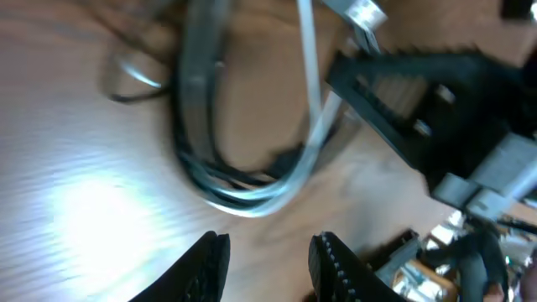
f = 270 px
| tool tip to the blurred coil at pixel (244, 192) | 193 mm. |
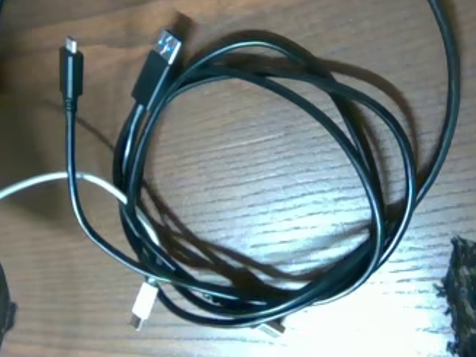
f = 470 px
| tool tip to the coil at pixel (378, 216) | 131 mm. |
